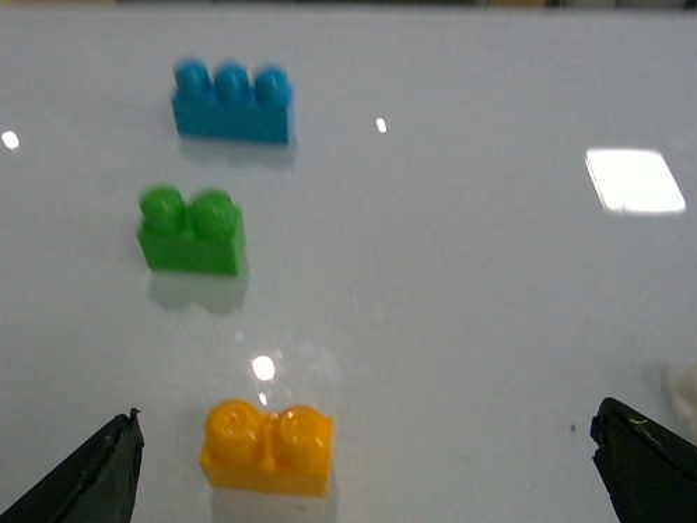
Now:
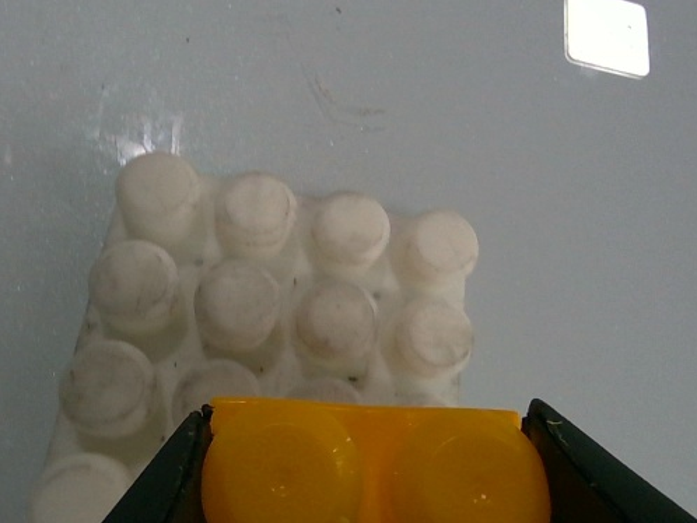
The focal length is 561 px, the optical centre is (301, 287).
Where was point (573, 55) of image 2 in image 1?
out of view
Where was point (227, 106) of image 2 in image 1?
[684, 339]
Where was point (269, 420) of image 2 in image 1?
moved
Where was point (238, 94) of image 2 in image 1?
[685, 330]
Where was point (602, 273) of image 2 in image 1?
out of view
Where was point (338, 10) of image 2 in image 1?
out of view
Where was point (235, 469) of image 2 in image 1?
moved
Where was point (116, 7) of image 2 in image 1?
[587, 291]
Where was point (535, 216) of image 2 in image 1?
out of view
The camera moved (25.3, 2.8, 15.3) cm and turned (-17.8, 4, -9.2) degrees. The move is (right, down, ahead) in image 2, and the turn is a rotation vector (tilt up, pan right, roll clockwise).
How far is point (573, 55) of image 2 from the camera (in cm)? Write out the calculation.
In image 1: out of view, so can't triangulate
Depth by eye ~ 25.6 cm
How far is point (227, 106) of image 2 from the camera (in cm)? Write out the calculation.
In image 1: (684, 339)
Lens distortion: small
Without the rotation = (684, 339) rotated by (17.8, -4, 9.2) degrees = (631, 221)
Parallax in x = 631 - 227 = 404 px
Pixels from centre = 631 - 301 = 330 px
Depth = (focal length * move right - pixels from centre * move ahead) / parallax = (561 * 25.3 - 330 * 15.3) / 404 = (14193.3 - 5049) / 404 = 9144.3 / 404 = 22.6 cm
